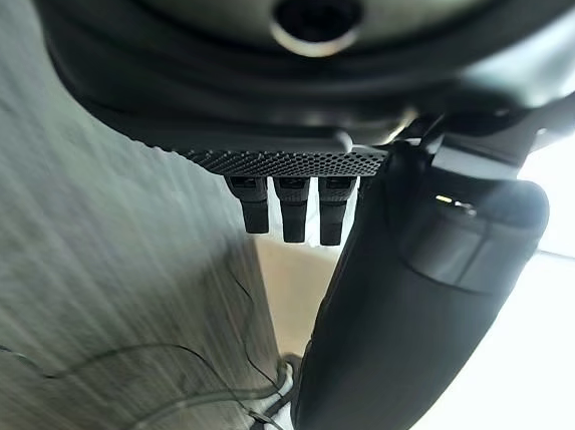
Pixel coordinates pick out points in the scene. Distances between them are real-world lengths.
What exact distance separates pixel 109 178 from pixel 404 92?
31.91 inches

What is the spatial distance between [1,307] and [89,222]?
0.22 meters

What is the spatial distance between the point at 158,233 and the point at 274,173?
2.772 feet

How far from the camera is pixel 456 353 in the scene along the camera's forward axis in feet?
0.20

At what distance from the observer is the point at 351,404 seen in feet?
0.23

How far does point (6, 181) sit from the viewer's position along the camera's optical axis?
0.58 metres

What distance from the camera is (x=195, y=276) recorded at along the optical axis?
1.05 m

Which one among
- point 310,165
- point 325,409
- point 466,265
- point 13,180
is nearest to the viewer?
point 466,265

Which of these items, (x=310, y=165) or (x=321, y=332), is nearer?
(x=321, y=332)

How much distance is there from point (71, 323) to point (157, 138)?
0.84 meters

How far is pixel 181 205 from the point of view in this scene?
3.064 feet

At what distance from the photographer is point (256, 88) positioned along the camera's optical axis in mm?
52

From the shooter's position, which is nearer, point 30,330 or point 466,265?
point 466,265

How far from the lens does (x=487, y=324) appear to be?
5.8 cm

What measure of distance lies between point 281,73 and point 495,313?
6.1 centimetres

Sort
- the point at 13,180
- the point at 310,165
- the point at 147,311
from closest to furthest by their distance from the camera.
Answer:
the point at 310,165, the point at 13,180, the point at 147,311

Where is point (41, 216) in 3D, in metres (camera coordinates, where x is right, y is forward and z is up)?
(-0.478, 0.637, -0.004)

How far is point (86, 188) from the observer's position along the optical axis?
701 millimetres

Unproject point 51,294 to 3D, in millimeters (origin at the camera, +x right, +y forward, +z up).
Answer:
(-496, 676, -170)

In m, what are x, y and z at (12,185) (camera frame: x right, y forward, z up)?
(-0.491, 0.590, 0.050)

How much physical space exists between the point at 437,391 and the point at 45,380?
0.90 meters

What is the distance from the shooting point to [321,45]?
0.05 meters

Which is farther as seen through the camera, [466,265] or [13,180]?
[13,180]
